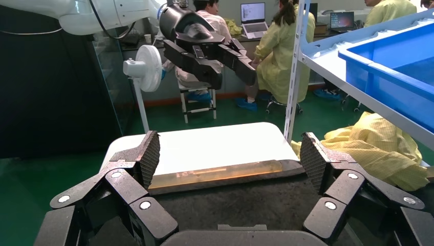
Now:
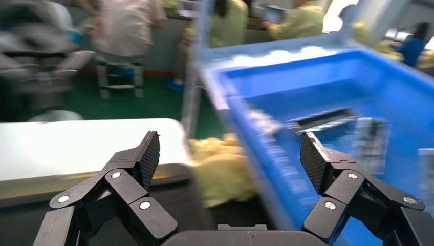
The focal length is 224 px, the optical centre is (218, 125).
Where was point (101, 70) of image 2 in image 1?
[182, 97]
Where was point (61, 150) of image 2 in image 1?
[181, 153]
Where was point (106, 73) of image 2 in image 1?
[185, 100]
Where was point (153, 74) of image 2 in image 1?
[223, 96]
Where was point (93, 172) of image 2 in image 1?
[214, 169]
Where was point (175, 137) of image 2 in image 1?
[276, 137]
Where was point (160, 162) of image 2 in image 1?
[270, 160]
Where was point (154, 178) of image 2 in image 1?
[270, 172]
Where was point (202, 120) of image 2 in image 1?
hidden
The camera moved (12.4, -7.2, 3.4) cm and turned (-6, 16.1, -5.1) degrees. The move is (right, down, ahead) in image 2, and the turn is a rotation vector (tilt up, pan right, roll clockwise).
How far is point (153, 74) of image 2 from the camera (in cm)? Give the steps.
Same point in image 1: (223, 96)
Lens distortion: small
Corrected for the turn = (223, 96) rotated by (6, -16.1, 5.1) degrees = (162, 68)
Shift in x = 162 - 153 = 9 px, too small to triangulate
Estimated depth ≈ 277.6 cm
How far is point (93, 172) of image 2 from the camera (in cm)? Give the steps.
Same point in image 1: (214, 169)
Lens distortion: small
Corrected for the turn = (214, 169) rotated by (6, -16.1, 5.1) degrees = (147, 143)
Shift in x = 147 - 93 = 54 px
Pixels from centre = 147 - 218 = -71 px
Depth = (focal length * move right - pixels from centre * move ahead) / shift = (224 * 12.4 - (-71) * 3.4) / 54 = (2777.6 - (-241.4)) / 54 = 3019 / 54 = 55.9 cm
